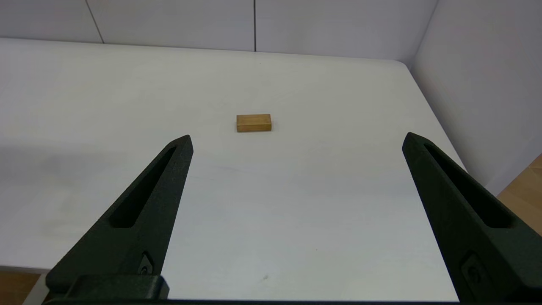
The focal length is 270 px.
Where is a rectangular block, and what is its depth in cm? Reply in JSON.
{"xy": [253, 123], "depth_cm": 45.0}
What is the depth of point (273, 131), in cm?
45.5
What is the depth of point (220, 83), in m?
0.565
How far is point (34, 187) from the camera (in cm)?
36.8
